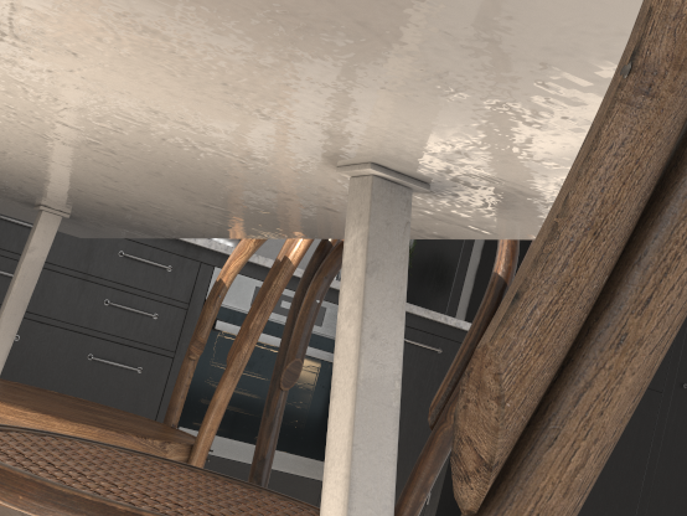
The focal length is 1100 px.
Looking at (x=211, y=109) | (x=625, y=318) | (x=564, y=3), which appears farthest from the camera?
(x=211, y=109)

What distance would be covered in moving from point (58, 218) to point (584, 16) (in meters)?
1.62

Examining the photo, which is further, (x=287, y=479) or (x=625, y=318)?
(x=287, y=479)

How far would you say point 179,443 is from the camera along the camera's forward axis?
1.53 meters

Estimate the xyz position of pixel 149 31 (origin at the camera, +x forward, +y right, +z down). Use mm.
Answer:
(624, -112, -130)

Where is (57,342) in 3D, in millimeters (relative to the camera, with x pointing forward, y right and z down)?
(3558, -929, 276)

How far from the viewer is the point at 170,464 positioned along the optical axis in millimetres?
1280

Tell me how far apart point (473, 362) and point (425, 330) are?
3928 mm

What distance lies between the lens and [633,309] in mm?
271

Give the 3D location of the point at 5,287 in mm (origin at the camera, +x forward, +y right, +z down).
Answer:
(3481, -1078, 93)

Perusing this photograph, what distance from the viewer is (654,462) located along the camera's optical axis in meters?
4.69

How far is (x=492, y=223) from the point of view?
3.07 ft

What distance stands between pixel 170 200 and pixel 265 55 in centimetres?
77

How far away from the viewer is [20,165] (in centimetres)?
142

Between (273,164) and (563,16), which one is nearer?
(563,16)

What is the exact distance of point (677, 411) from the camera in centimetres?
475

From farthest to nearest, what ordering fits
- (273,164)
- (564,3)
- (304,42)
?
(273,164) → (304,42) → (564,3)

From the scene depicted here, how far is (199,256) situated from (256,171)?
9.22 ft

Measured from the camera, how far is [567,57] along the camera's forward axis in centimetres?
49

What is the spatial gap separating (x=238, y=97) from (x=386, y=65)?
181 mm

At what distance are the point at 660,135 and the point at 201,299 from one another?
11.7ft

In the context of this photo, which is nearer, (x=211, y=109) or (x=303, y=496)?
(x=211, y=109)

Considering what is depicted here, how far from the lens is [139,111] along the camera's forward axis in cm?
86
